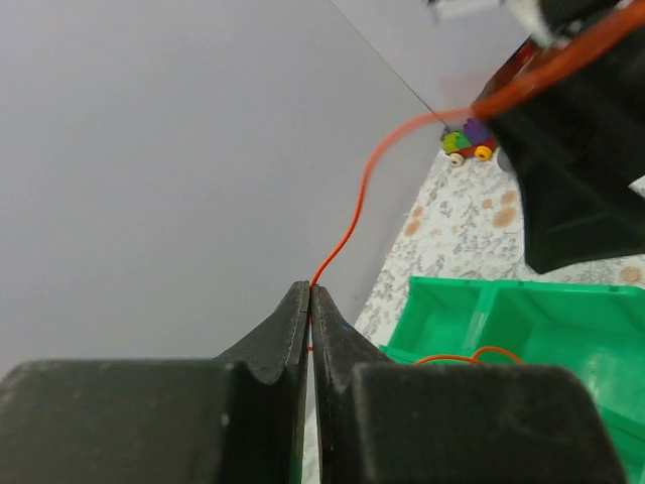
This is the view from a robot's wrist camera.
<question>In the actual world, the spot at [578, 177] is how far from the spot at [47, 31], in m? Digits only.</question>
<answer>0.669</answer>
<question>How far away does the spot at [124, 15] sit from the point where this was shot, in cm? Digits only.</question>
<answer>59.1</answer>
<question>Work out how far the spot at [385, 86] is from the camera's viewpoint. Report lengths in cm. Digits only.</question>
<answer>83.4</answer>
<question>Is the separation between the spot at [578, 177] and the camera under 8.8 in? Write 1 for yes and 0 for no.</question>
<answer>1</answer>
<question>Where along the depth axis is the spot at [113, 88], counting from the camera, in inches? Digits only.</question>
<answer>22.9</answer>
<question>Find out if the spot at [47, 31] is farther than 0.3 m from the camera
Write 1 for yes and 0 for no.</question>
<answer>1</answer>
